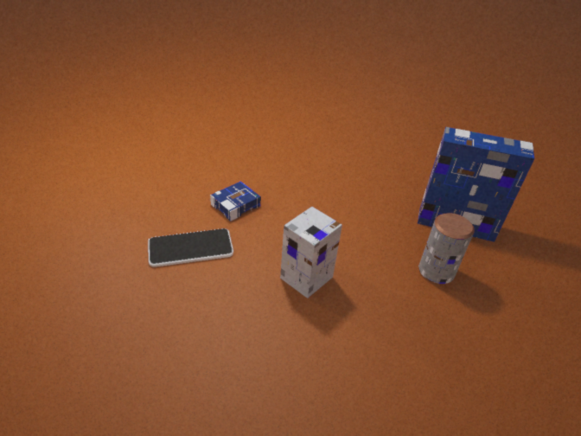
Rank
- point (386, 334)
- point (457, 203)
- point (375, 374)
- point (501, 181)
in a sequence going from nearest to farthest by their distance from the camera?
1. point (375, 374)
2. point (386, 334)
3. point (501, 181)
4. point (457, 203)

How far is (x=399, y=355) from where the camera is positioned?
2.458 ft

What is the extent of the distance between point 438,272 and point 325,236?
24.0cm

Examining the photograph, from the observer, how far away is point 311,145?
3.982ft

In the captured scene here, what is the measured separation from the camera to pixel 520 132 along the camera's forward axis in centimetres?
132.6

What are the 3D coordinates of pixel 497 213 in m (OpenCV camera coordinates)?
(0.402, -0.009, 0.927)

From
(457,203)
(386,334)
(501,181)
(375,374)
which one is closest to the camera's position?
(375,374)

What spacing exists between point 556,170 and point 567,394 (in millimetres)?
652

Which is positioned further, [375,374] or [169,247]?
[169,247]

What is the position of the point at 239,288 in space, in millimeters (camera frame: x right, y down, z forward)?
(-92, 128, 830)

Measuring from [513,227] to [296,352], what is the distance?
1.872 feet

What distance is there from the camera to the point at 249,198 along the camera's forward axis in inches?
38.77

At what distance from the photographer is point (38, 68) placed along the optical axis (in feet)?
4.874

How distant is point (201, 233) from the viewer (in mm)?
922

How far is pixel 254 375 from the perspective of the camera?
702 mm

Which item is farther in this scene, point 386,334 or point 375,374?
point 386,334

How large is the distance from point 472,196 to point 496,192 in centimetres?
4.3

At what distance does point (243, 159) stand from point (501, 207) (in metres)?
0.586

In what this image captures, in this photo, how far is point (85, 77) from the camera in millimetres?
1454

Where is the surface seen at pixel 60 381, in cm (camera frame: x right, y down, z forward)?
(-34.5, 24.4, 67.0)

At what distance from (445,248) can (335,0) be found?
70.11 inches

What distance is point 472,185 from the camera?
906mm
